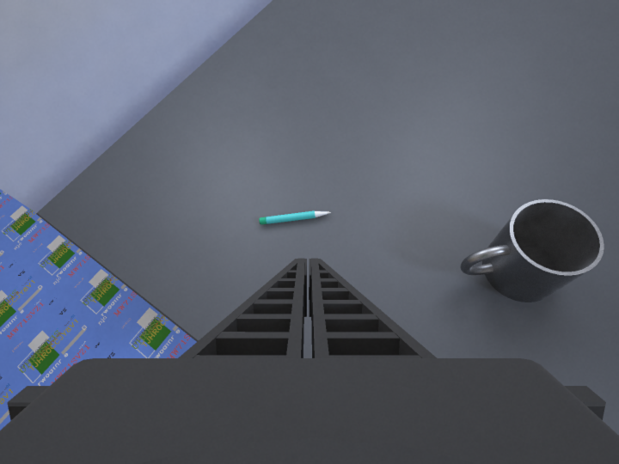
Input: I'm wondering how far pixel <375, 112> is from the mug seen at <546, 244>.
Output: 27.6 centimeters
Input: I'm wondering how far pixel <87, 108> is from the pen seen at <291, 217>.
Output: 51.3 centimeters
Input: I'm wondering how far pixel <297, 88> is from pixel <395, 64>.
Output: 15.6 centimeters
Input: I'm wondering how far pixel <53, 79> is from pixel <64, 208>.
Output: 27.5 centimeters
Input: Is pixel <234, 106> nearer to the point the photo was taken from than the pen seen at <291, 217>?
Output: no
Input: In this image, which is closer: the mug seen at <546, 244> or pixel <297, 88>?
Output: the mug seen at <546, 244>
